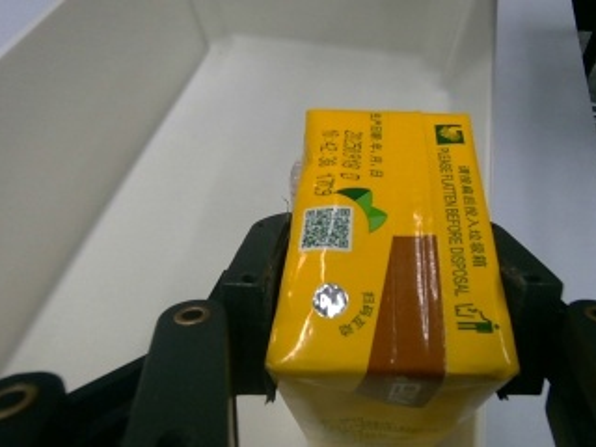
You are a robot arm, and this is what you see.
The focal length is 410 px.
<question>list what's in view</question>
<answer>yellow drink carton, black gripper fingers, white bin</answer>
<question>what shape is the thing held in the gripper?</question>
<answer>It's a rectangular box shape.</answer>
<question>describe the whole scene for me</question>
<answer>A black two-fingered gripper is holding a yellow drink carton with printed text and a QR code on it. Behind it is a white, high-sided bin that looks otherwise empty, sitting on a pale surface.</answer>
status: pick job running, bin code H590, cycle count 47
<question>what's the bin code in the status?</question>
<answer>The bin code is H590.</answer>
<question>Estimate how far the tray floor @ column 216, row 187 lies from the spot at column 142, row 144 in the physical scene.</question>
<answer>Approximately 2.2in</answer>
